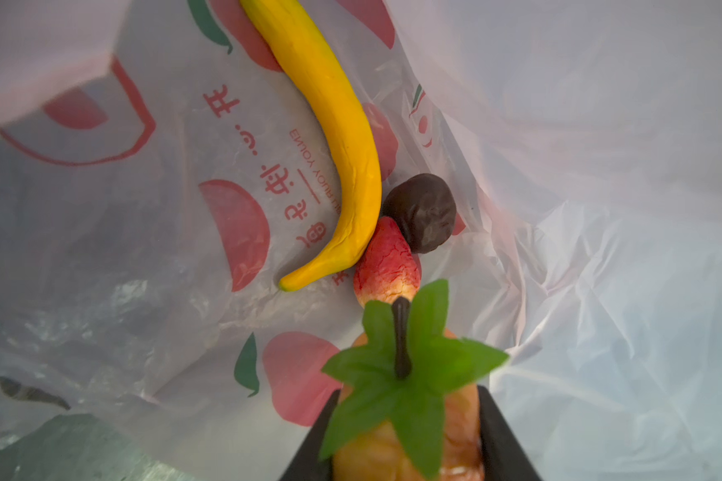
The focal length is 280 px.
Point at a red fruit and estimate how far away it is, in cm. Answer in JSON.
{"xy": [387, 265], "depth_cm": 20.1}
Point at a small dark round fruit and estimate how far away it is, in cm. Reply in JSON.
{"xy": [419, 211], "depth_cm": 21.9}
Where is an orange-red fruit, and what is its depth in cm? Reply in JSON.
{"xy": [387, 467], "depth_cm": 6.4}
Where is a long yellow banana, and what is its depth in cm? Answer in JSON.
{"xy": [339, 143], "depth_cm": 19.6}
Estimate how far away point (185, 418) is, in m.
0.154
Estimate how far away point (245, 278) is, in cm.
17.2
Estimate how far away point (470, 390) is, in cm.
7.8
